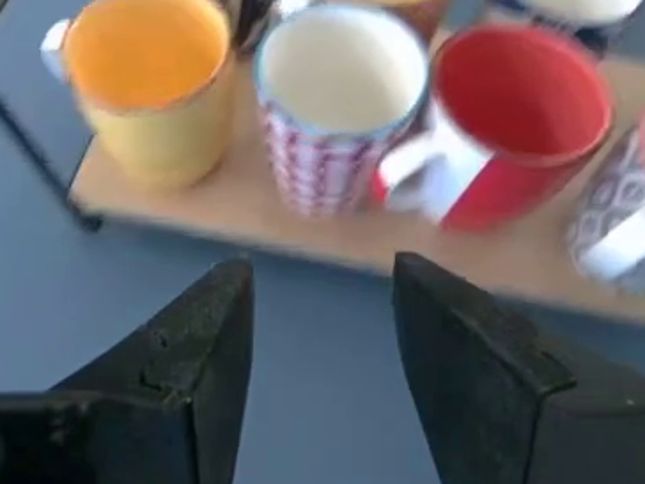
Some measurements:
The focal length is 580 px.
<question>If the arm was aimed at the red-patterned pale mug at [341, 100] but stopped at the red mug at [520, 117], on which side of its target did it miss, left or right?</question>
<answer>Right</answer>
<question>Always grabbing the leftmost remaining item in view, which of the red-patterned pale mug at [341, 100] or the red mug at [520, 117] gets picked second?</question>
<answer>The red mug</answer>
